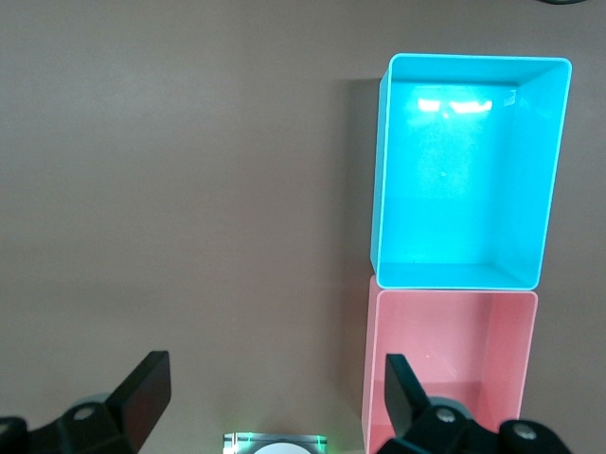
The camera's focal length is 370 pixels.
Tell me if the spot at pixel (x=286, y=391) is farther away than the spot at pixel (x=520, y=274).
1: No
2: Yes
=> 2: Yes
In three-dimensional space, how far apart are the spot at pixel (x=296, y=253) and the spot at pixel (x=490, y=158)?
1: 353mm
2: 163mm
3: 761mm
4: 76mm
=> 1: 353mm
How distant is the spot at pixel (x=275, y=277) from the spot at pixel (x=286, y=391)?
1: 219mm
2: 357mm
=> 1: 219mm
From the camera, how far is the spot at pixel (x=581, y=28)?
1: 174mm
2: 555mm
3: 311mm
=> 2: 555mm
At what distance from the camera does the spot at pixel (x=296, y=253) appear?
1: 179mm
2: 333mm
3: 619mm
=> 3: 619mm
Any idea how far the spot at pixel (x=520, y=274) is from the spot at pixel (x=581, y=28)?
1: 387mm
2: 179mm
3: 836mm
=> 1: 387mm
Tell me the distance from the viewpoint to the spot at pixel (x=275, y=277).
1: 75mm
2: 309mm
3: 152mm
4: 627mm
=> 4: 627mm
